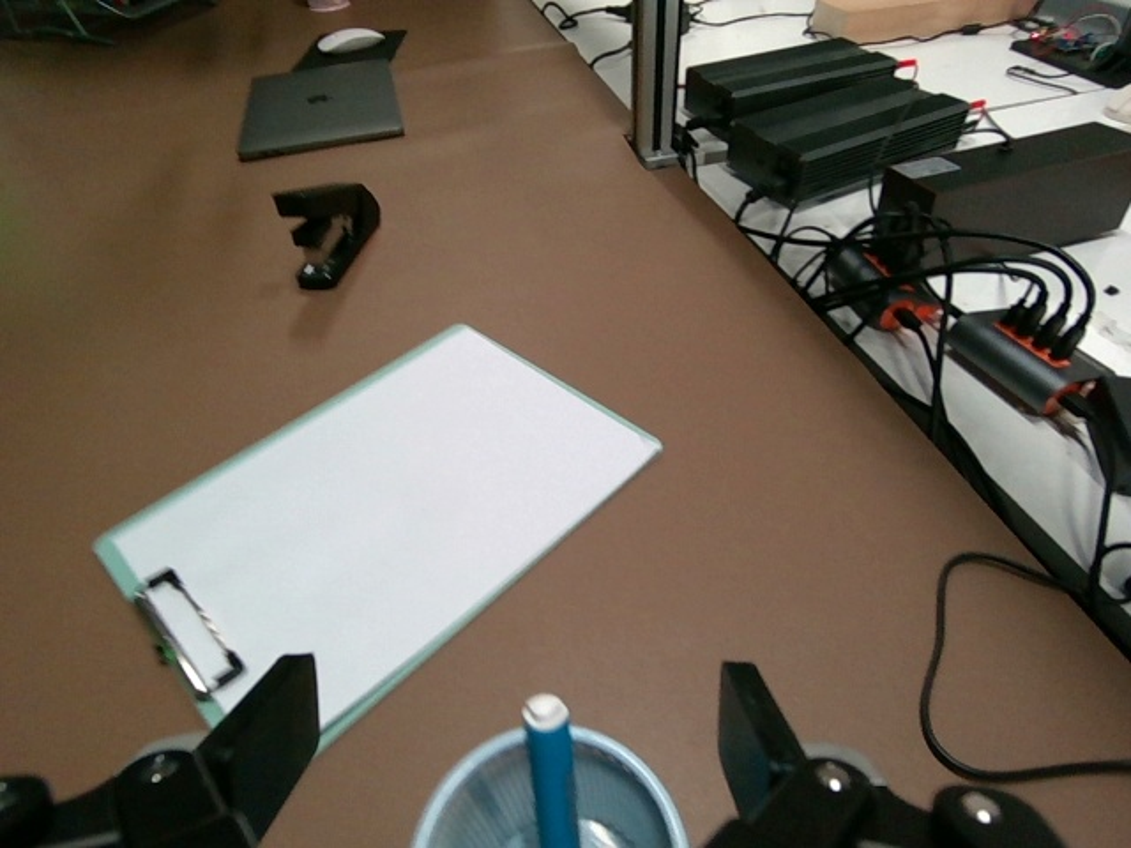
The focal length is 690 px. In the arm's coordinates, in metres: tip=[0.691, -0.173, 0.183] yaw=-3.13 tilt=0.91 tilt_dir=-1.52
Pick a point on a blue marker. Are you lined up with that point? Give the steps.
Blue marker: pixel (543, 714)
Going straight down, the gripper lands at: (553, 799)
Offset right in the picture ≈ -0.001 m
Offset up in the picture ≈ 0.019 m
Picture right, in the arm's axes = (cos(yaw), sin(yaw)) = (cos(-3.13), sin(-3.13)) = (-1.000, -0.012)
Picture up, in the arm's axes = (-sin(yaw), cos(yaw)) = (0.012, -1.000)
Move = offset right × picture right + offset up × picture up = -0.001 × (-1.000, -0.012) + 0.019 × (0.012, -1.000) = (0.001, -0.019) m
Goal = tip + move = (0.691, -0.173) + (0.001, -0.019) = (0.692, -0.192) m
Distance to move = √(0.001² + (-0.019)²) = 0.019 m
Lined up (within 0.02 m)? 0.019 < 0.02, so yes
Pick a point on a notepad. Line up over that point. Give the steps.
Notepad: pixel (363, 530)
Going straight down, the gripper lands at: (553, 799)
Offset right in the picture ≈ -0.128 m
Offset up in the picture ≈ 0.187 m
Picture right, in the arm's axes = (cos(yaw), sin(yaw)) = (cos(-3.13), sin(-3.13)) = (-1.000, -0.012)
Picture up, in the arm's axes = (-sin(yaw), cos(yaw)) = (0.012, -1.000)
Move = offset right × picture right + offset up × picture up = -0.128 × (-1.000, -0.012) + 0.187 × (0.012, -1.000) = (0.130, -0.185) m
Goal = tip + move = (0.691, -0.173) + (0.130, -0.185) = (0.821, -0.358) m
Distance to move = √(0.130² + (-0.185)²) = 0.226 m
Lined up already (within 0.02 m)? 0.226 ≥ 0.02, so no
